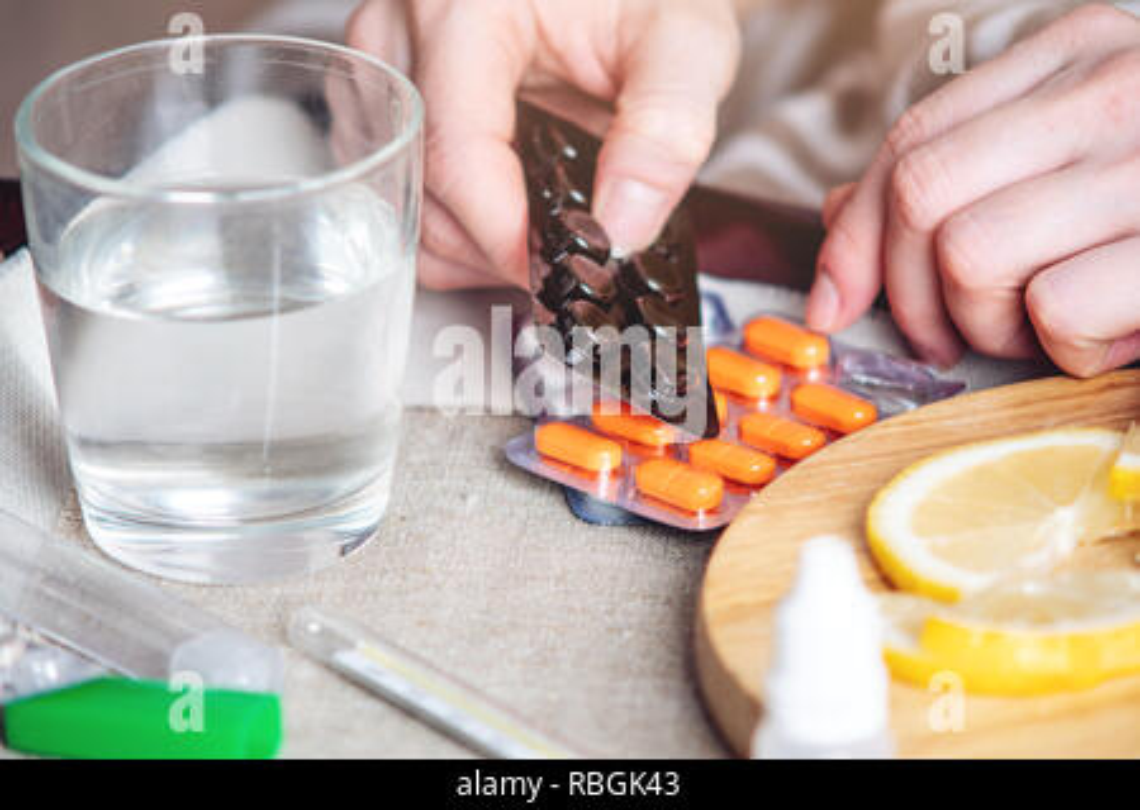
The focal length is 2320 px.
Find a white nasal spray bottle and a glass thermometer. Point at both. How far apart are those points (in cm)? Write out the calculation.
White nasal spray bottle: at (827, 666), depth ≈ 37.1 cm
Glass thermometer: at (419, 689), depth ≈ 40.9 cm
Gap in the image plane ≈ 6.8 cm
Depth gap = 40.9 - 37.1 = 3.8 cm
Straight-line distance = √(gap in the image plane² + depth gap²) = √(6.8² + 3.8²) = 7.8 cm
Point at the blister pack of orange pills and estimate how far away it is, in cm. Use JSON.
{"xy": [751, 441], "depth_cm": 48.2}
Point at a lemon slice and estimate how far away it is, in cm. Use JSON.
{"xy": [996, 510], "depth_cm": 43.7}
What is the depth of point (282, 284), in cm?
42.4
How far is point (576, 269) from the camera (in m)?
0.503
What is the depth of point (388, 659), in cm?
41.5
